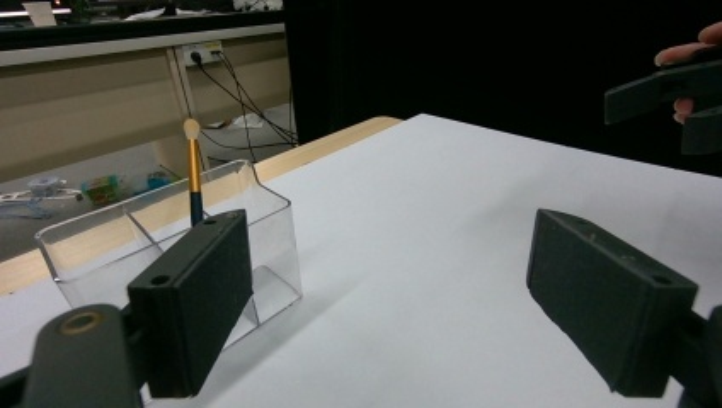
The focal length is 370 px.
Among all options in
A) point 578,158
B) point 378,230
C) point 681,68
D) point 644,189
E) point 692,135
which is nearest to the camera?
point 692,135

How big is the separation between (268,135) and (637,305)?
7.802 ft

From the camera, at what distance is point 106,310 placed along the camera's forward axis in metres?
0.06

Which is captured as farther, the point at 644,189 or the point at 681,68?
the point at 644,189

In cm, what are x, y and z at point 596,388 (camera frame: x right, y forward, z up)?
(14.3, 22.2, -11.2)

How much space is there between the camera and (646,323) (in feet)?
0.21

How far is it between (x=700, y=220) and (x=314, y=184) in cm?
40.6

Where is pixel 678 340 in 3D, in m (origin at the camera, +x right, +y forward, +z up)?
(0.054, 0.062, -0.023)

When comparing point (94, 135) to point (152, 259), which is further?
point (94, 135)

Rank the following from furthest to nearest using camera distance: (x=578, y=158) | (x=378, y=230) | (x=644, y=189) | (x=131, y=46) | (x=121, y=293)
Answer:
(x=131, y=46) > (x=578, y=158) > (x=644, y=189) > (x=378, y=230) > (x=121, y=293)

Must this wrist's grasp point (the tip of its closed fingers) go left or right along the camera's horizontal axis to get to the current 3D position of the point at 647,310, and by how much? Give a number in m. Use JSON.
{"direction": "right", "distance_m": 0.039}

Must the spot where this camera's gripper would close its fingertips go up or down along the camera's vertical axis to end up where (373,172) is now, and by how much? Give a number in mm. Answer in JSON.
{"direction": "up", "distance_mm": 49}

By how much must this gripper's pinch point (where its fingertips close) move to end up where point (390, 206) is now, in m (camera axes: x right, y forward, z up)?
(0.023, 0.293, 0.005)

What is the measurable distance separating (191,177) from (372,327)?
16.2 cm

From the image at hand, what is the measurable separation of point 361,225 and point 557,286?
0.961 feet

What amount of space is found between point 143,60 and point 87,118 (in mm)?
295

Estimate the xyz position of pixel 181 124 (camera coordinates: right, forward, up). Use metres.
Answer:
(-0.774, 1.590, 0.344)

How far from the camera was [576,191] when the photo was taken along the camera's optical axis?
0.42 meters

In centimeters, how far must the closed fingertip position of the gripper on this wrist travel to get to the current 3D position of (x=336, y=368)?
15.9

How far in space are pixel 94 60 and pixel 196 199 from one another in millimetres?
1417

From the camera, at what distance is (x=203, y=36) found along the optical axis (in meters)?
1.48

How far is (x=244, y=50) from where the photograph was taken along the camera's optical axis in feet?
5.44

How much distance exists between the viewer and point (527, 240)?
1.149ft

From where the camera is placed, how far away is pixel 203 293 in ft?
0.23

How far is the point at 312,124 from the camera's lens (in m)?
1.56

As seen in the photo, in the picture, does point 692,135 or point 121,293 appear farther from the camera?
point 692,135

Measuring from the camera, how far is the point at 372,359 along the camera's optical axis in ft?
0.79
